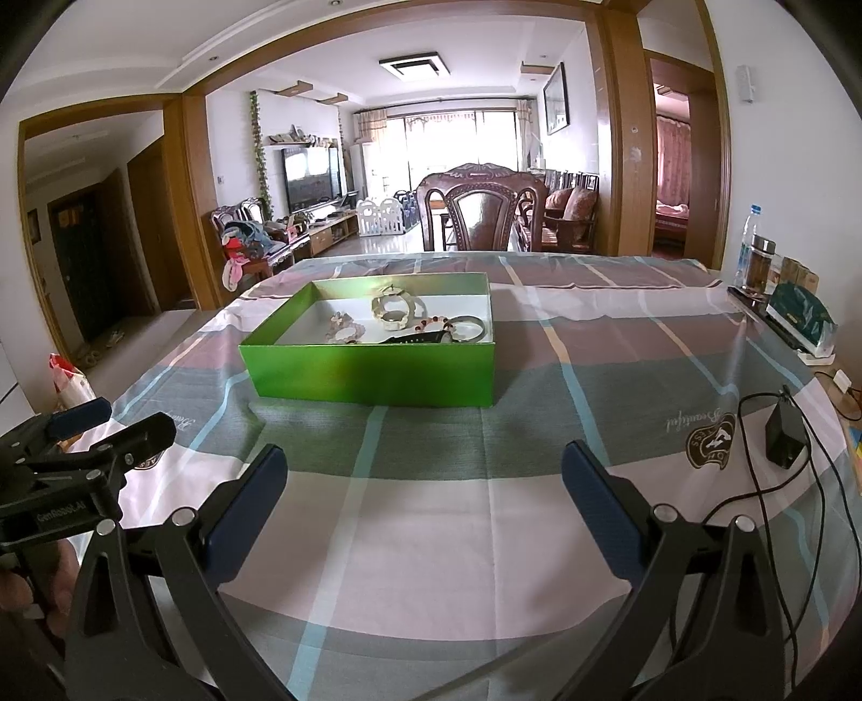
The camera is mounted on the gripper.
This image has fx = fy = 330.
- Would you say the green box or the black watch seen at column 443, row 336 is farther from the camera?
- The black watch
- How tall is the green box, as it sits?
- 6.7 cm
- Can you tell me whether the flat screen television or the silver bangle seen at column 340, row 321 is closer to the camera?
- The silver bangle
